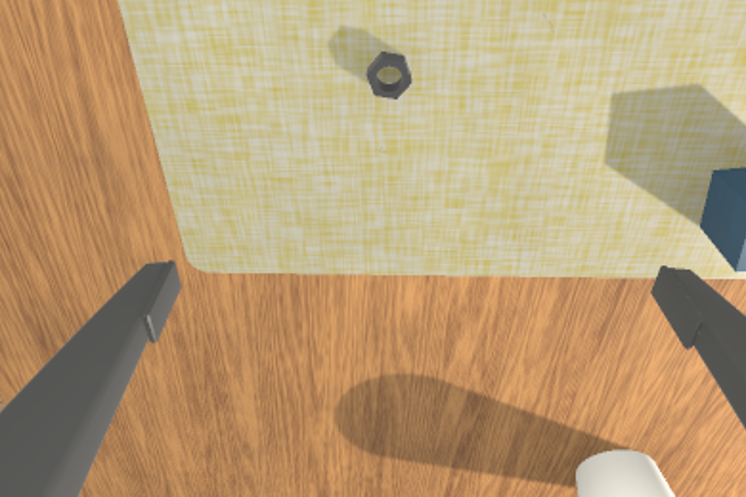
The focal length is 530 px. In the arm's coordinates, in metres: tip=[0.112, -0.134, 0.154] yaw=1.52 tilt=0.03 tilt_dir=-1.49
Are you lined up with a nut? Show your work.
Nut: at (389, 88)
Going straight down, the gripper lands at: (407, 85)
Error right in the picture ≈ -0.007 m
Error up in the picture ≈ -0.002 m
Picture right, in the arm's axes = (cos(yaw), sin(yaw)) = (cos(1.52), sin(1.52)) = (0.051, 0.999)
Picture up, in the arm's axes = (-sin(yaw), cos(yaw)) = (-0.999, 0.051)
Move = error right × picture right + error up × picture up = -0.007 × (0.051, 0.999) + (-0.002) × (-0.999, 0.051) = (0.002, -0.007) m
Goal = tip + move = (0.112, -0.134) + (0.002, -0.007) = (0.114, -0.141) m
Length of the move = √(0.002² + (-0.007)²) = 0.007 m
Lined up (within 0.02 m)? 0.007 < 0.02, so yes
